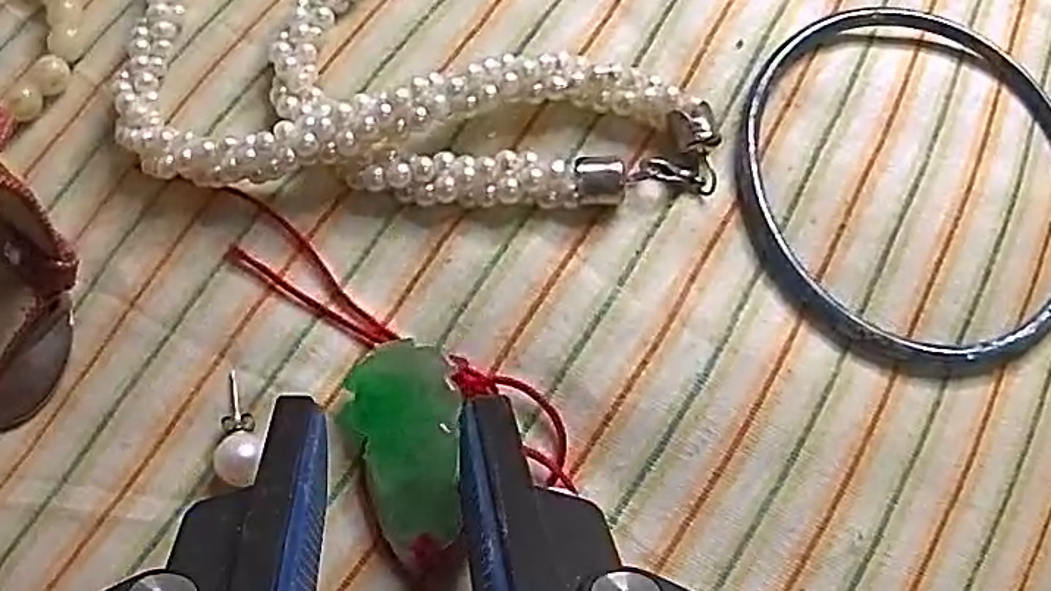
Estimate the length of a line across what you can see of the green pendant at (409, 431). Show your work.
Actual span ≈ 3.1 cm
Edge pixels: (378, 348), (451, 544)
Span in pixels = √((451 - 378)² + (544 - 348)²) = 209 px
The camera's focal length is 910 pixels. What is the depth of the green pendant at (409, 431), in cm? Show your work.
Depth = focal length · actual span / span in pixels = 910 · 3.1 / 209 = 13.5 cm
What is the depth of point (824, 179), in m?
0.14
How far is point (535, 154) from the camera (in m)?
0.15
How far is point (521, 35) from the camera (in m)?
0.16
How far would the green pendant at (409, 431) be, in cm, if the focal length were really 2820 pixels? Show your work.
Depth = focal length · actual span / span in pixels = 2820 · 3.1 / 209 = 41.8 cm
